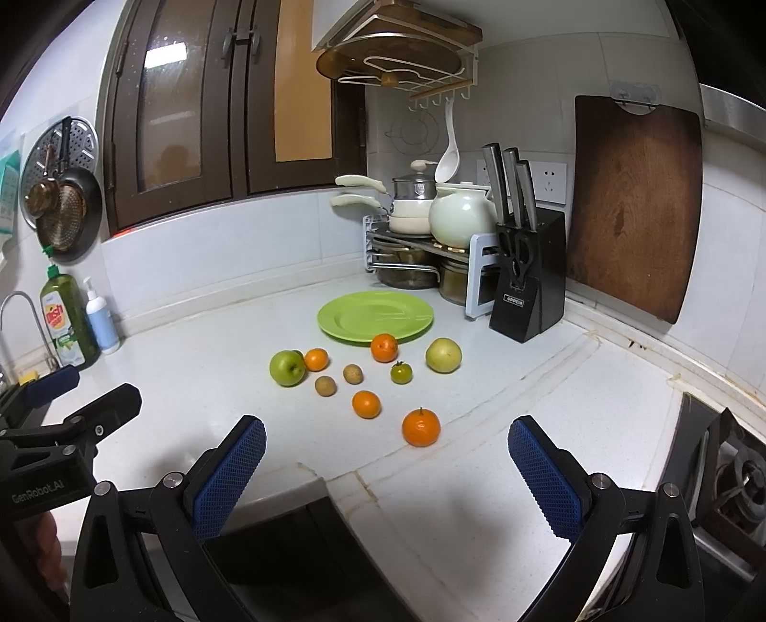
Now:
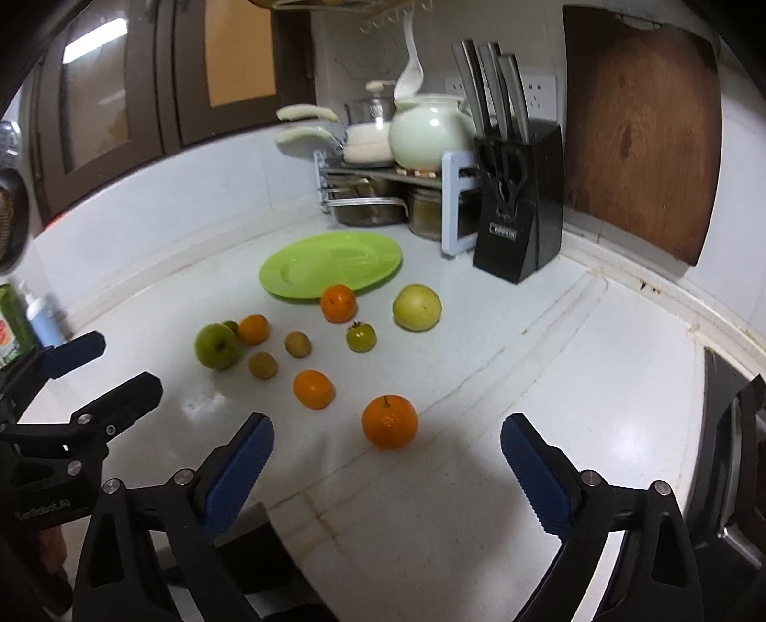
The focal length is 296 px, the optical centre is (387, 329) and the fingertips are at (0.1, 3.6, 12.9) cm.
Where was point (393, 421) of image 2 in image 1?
[424, 425]
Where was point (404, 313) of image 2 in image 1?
[434, 359]
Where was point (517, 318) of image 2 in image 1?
[519, 368]
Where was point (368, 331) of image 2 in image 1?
[407, 369]
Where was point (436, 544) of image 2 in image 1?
[447, 511]
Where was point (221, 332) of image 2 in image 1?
[294, 357]
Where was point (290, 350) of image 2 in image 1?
[347, 378]
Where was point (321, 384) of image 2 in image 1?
[373, 401]
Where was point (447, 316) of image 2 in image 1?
[466, 363]
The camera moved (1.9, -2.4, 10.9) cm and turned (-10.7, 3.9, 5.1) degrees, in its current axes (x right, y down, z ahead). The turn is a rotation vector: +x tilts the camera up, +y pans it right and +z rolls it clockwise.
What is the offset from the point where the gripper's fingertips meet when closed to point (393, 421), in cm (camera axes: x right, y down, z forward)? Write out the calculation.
Same point in image 1: (424, 425)
Lens distortion: small
Corrected for the turn = (424, 425) rotated by (10.7, -3.9, -5.1) degrees = (408, 364)
Shift in y = 364 - 421 = -57 px
Pixels from centre = 364 - 329 = 35 px
Depth = (focal length · move down - pixels from centre · move ahead) / shift = (296 · (-2.4) - 35 · 10.9) / (-57) = (-710.4 - 381.5) / (-57) = -1091.9 / (-57) = 19.2 cm
Right of the camera ≈ 0.4 cm
Down from the camera ≈ 6.2 cm
Offset = (right, down, depth) - fingertips = (0.4, 6.2, 19.2) - (0.1, 3.6, 12.9) = (0.3, 2.6, 6.3) cm
Between the fingers? no
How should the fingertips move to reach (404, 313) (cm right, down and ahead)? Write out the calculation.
Same point in image 1: (434, 359)
Lens distortion: too large to triangulate
Depth ≈ 30.1 cm
Right of the camera = (x - centre x) · depth / focal length = (404 - 387) · 30.1 / 296 = 1.7 cm
Down from the camera = (y - centre y) · depth / focal length = (313 - 329) · 30.1 / 296 = -1.6 cm
Offset = (right, down, depth) - fingertips = (1.7, -1.6, 30.1) - (0.1, 3.6, 12.9) = (1.6, -5.2, 17.2) cm
Between the fingers? no
